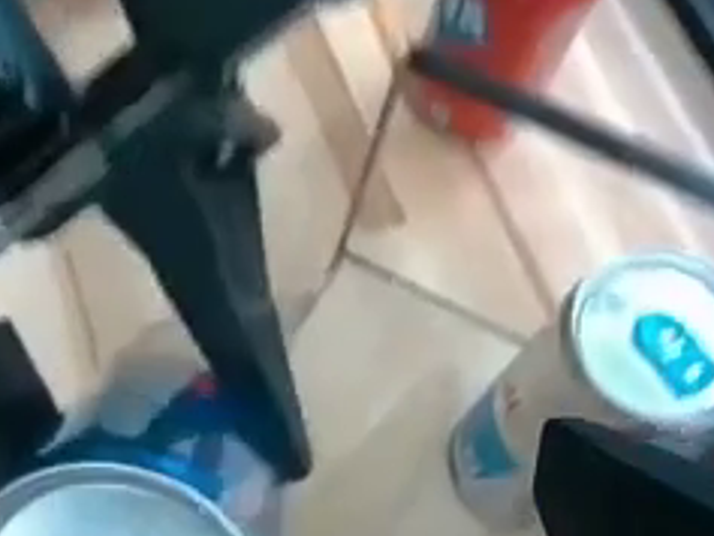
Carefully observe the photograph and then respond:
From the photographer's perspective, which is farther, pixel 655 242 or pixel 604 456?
pixel 655 242

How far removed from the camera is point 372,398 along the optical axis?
408 mm

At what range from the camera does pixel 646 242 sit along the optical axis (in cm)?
51.4

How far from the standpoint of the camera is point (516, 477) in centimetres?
34.6

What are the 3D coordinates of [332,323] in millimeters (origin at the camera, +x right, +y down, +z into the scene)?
(-12, 24, 419)

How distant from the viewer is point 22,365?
0.776 ft

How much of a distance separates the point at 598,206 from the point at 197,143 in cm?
36.6

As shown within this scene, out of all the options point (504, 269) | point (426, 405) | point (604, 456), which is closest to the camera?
point (604, 456)

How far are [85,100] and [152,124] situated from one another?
0.027 m

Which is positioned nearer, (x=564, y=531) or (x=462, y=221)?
(x=564, y=531)

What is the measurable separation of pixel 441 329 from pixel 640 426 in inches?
5.98

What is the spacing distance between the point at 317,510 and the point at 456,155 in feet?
0.700

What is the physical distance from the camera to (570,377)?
0.289 metres

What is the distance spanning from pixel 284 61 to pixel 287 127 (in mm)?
42

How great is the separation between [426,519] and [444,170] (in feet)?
0.636

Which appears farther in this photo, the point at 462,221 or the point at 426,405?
the point at 462,221

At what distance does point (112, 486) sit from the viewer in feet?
0.463

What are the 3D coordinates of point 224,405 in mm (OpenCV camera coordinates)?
(-26, 27, 190)

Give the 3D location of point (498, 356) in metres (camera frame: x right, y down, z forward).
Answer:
(0.055, 0.037, 0.426)

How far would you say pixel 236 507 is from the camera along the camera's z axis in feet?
0.493

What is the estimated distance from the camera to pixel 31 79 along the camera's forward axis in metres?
0.195

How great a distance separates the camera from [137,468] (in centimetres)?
14.2

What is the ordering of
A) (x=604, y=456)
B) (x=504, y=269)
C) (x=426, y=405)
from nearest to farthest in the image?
(x=604, y=456)
(x=426, y=405)
(x=504, y=269)
